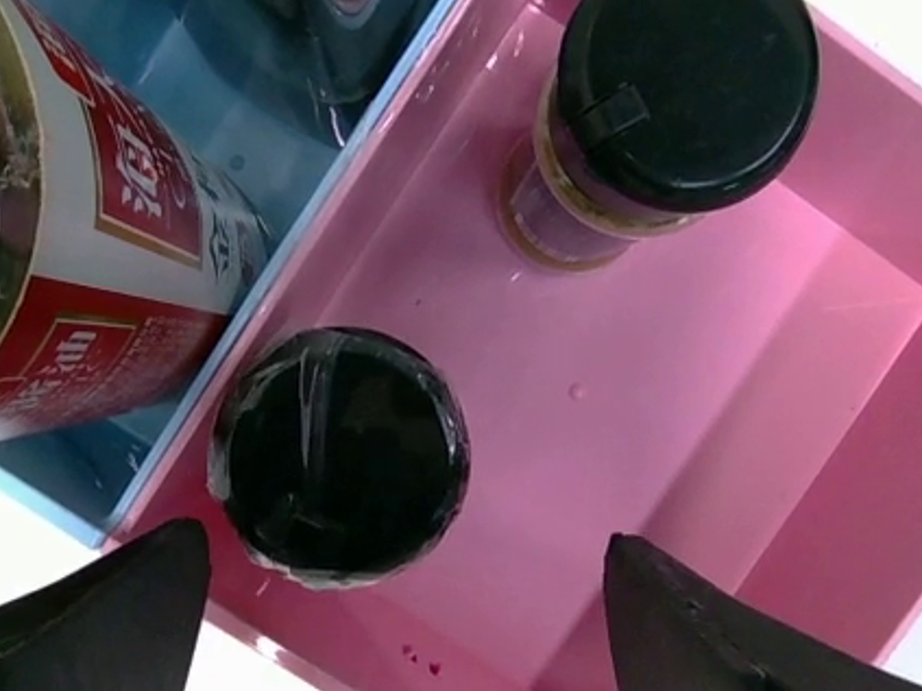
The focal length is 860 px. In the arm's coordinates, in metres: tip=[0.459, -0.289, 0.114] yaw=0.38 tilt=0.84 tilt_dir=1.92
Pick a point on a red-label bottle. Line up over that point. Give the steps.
Red-label bottle: pixel (22, 247)
Going straight down, the gripper lands at: (401, 546)
Error right in the image ≈ -0.036 m
Error up in the image ≈ 0.039 m
Image right, in the arm's axes = (cos(yaw), sin(yaw)) = (cos(0.38), sin(0.38)) = (0.929, 0.371)
Image up, in the arm's axes = (-sin(yaw), cos(yaw)) = (-0.371, 0.929)
Move = error right * image right + error up * image up = -0.036 * (0.929, 0.371) + 0.039 * (-0.371, 0.929) = (-0.048, 0.023) m
Goal = tip + move = (0.459, -0.289) + (-0.048, 0.023) = (0.411, -0.266) m
Distance to move = sqrt((-0.048)^2 + 0.023^2) = 0.053 m
Lined up before moving (within 0.02 m)? 0.053 >= 0.02, so no
